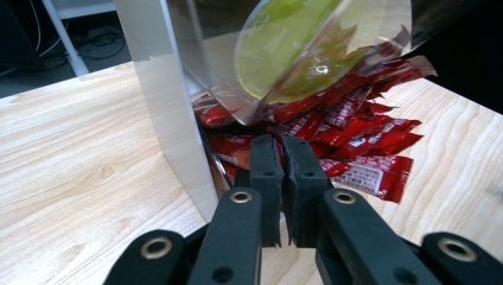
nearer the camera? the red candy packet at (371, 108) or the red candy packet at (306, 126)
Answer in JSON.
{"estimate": "red candy packet at (306, 126)"}
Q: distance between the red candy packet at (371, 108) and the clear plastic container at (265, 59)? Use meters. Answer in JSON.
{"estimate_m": 0.115}
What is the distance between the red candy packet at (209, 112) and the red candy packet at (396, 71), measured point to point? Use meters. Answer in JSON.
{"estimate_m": 0.099}
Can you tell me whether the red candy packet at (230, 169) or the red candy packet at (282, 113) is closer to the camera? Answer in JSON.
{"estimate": "red candy packet at (282, 113)"}
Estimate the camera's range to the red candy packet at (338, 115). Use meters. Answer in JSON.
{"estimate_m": 0.127}
